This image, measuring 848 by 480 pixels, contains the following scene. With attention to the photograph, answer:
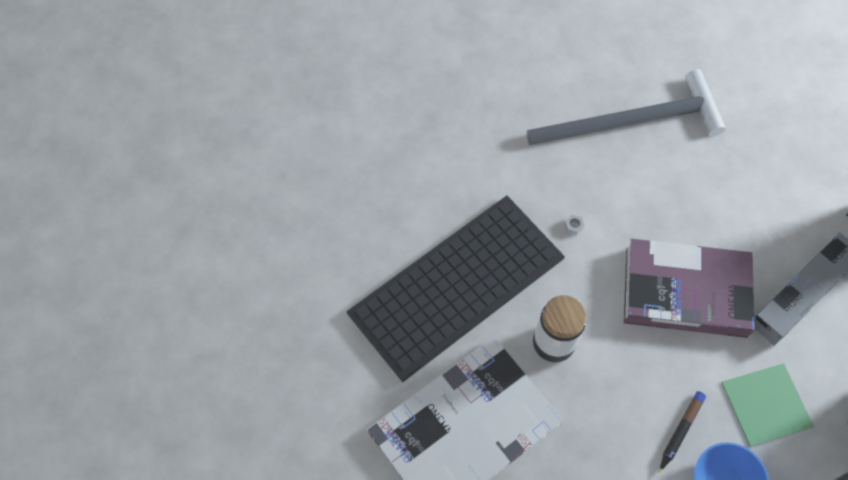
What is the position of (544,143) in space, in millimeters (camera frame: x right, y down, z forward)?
(188, -151, 1453)

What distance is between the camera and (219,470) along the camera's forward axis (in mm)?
1237

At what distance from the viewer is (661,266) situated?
4.360ft

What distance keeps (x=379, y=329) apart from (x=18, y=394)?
504 millimetres

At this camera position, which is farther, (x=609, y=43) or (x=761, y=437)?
(x=609, y=43)

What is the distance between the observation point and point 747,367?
1.300 meters

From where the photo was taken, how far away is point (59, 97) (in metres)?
1.486

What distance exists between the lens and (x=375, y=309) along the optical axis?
51.82 inches

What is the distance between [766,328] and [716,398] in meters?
0.122

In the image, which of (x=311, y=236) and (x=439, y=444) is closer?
(x=439, y=444)

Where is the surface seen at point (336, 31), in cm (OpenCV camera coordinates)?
(-14.5, -34.6, 154.3)

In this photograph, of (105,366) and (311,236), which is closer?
(105,366)

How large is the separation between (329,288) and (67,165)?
0.460 m

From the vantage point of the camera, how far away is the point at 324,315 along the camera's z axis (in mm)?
1330

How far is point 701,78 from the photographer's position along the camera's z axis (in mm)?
1475

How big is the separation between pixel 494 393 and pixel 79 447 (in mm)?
563

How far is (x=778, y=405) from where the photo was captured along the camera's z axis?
127.3cm
